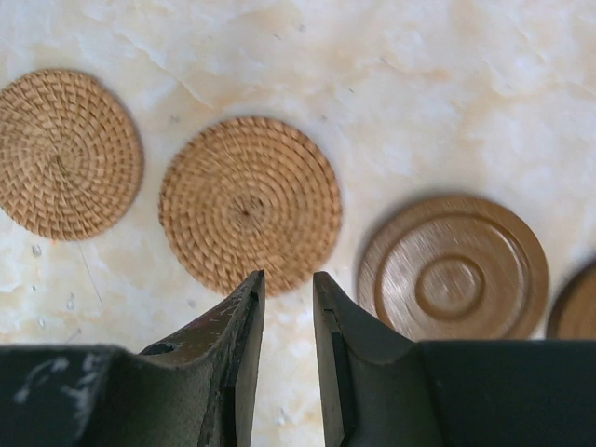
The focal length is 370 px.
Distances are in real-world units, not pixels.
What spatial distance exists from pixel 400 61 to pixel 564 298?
0.554ft

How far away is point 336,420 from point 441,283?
158mm

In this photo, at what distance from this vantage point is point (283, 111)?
0.688ft

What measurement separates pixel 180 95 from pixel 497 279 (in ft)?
0.70

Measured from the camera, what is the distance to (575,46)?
20.0cm

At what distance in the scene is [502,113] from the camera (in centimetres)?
20.6

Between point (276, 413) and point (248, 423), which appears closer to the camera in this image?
point (248, 423)

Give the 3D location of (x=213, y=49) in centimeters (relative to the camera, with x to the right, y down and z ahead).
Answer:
(-4.8, -10.1, 20.6)

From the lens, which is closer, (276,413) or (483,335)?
(483,335)

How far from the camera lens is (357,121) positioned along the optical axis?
0.21 meters

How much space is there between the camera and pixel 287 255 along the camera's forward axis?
0.22 m

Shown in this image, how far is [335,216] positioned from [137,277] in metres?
0.13

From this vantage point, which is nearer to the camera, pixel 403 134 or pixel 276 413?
pixel 403 134

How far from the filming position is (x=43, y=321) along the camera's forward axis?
0.23m

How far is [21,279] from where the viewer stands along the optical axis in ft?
0.75

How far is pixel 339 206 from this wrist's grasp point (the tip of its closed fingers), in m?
0.08

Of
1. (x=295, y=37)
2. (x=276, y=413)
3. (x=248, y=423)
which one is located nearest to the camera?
(x=248, y=423)

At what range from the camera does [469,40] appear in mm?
201

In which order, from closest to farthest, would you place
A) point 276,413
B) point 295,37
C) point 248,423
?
point 248,423, point 295,37, point 276,413

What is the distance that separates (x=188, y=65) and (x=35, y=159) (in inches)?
4.18

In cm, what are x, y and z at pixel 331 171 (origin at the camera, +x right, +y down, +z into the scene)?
(2.0, -3.1, 20.9)

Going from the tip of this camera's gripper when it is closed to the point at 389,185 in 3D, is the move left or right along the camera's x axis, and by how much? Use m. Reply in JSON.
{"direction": "right", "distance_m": 0.057}

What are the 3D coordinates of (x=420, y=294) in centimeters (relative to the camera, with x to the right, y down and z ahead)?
(7.2, 4.0, 21.5)

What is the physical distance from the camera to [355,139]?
0.691 ft

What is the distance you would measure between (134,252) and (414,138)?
0.596 ft

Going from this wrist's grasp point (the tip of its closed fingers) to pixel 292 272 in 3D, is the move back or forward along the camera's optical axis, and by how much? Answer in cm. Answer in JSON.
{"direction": "forward", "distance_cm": 6.9}

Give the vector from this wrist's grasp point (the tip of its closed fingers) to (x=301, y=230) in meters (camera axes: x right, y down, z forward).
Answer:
(0.006, -0.018, 0.066)
